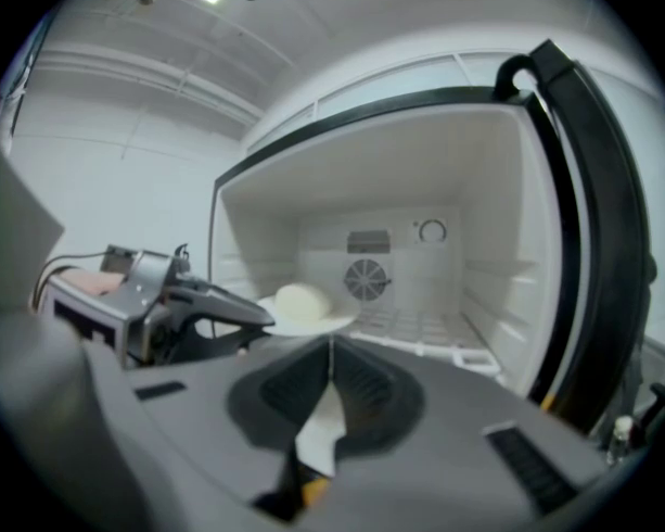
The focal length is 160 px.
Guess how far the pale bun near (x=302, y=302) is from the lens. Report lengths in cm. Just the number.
19.4

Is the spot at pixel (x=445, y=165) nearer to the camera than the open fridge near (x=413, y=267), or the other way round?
spot at pixel (x=445, y=165)

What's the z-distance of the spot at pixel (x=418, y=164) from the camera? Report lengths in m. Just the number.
0.137

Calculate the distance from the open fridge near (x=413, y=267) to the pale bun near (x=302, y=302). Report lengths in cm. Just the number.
19.7

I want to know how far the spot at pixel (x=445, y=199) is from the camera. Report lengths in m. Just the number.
0.208

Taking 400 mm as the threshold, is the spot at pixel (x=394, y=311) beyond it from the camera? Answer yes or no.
no

